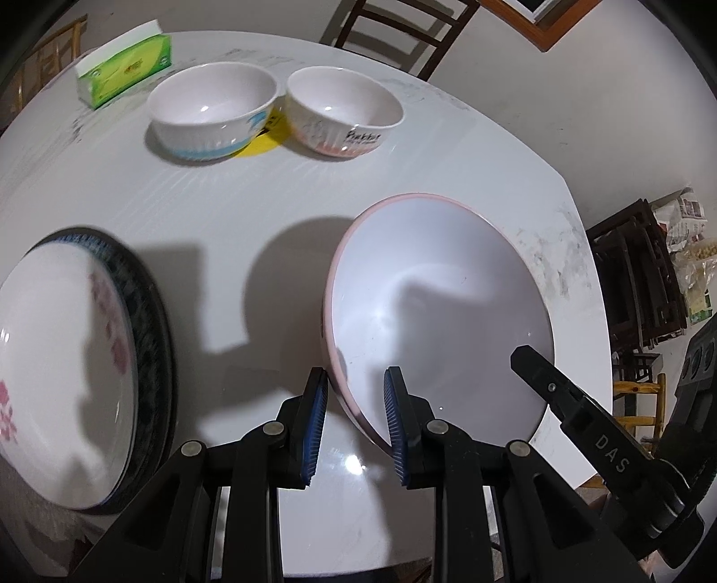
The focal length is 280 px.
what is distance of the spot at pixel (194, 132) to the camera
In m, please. 0.142 meters
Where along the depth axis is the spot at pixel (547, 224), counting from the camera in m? 0.384 meters
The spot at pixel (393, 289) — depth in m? 0.186 meters
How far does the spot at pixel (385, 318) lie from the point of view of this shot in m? 0.187 meters
